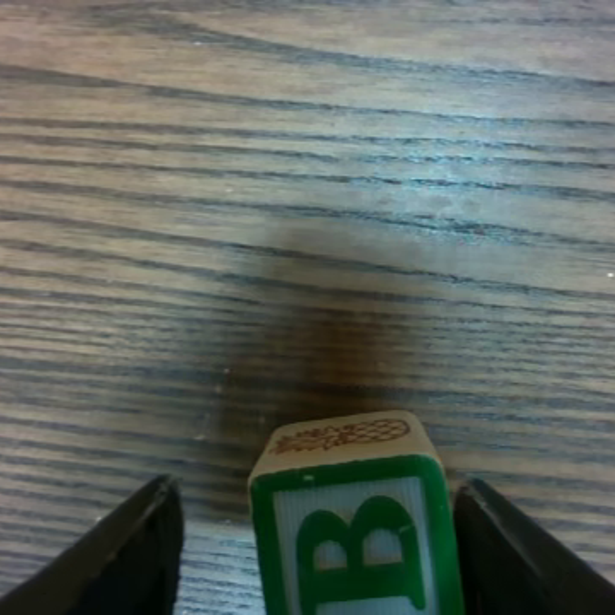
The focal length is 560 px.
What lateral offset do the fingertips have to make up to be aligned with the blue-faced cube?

6 millimetres right

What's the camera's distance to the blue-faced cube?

~79 millimetres

